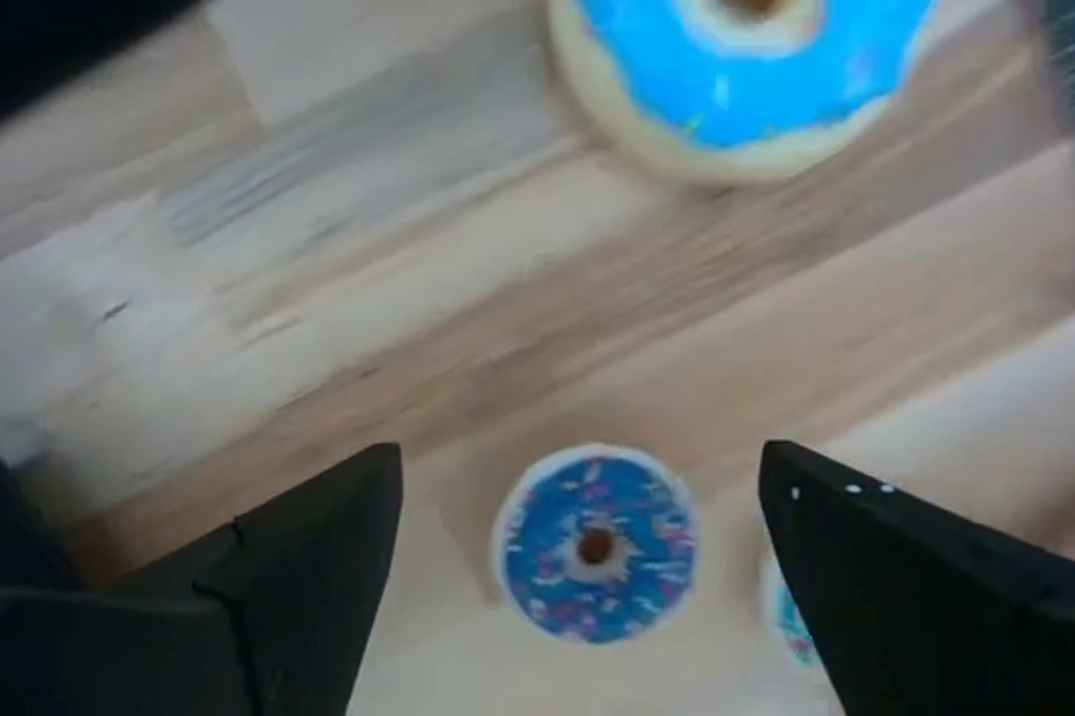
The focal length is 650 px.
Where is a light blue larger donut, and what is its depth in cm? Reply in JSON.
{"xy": [735, 97], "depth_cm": 13.3}
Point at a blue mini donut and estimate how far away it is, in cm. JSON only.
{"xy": [600, 492], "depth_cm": 15.3}
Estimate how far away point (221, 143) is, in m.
0.153
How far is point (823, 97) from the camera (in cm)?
13.4
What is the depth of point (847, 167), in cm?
16.5
